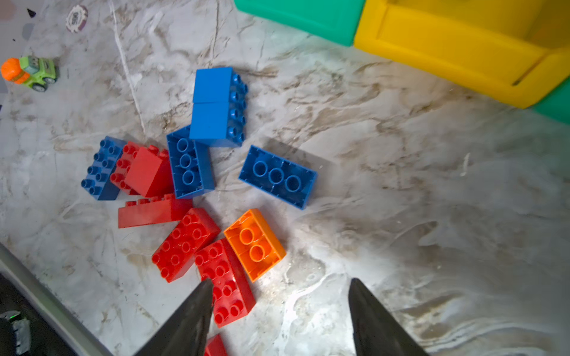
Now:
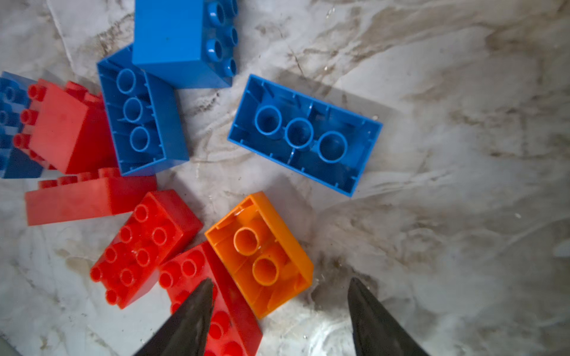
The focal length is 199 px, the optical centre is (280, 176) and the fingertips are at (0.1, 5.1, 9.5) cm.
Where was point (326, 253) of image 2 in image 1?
[295, 246]
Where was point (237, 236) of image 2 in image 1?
[241, 233]
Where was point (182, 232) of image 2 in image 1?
[209, 232]
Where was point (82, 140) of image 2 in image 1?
[156, 178]
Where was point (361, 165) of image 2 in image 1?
[307, 193]
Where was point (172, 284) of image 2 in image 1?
[202, 263]
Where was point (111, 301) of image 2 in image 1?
[164, 276]
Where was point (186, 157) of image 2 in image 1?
[213, 187]
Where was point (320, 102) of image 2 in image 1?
[287, 160]
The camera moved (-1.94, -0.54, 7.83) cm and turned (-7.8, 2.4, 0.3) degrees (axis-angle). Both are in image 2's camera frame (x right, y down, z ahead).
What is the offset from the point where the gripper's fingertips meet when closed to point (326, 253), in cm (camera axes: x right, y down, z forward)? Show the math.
In image 1: (295, 246)
Lens distortion: small
Corrected for the turn = (295, 246) rotated by (7.8, -2.4, -0.3) degrees = (287, 217)
Disparity in x = 287 - 326 = -39 px
Pixels from centre = 287 - 280 = 7 px
Depth = (focal length * move right - pixels from centre * move ahead) / disparity = (199 * (-1.94) - 7 * 7.83) / (-39) = (-386.06 - 54.81) / (-39) = -440.87 / (-39) = 11.3 cm
Right of the camera ~ 2.6 cm
Down from the camera ~ 4.1 cm
Offset = (right, down, depth) - fingertips = (2.6, 4.1, 11.3) - (0.1, 5.1, 9.5) = (2.5, -1.0, 1.8) cm
Between the fingers? no
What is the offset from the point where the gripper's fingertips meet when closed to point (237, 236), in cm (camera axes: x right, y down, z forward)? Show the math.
In image 1: (241, 233)
Lens distortion: small, but non-square pixels can throw off triangulation
Depth by eye ~ 10.0 cm
Right of the camera ~ -2.2 cm
Down from the camera ~ 2.8 cm
Offset = (right, down, depth) - fingertips = (-2.2, 2.8, 10.0) - (0.1, 5.1, 9.5) = (-2.3, -2.3, 0.5) cm
Between the fingers? no
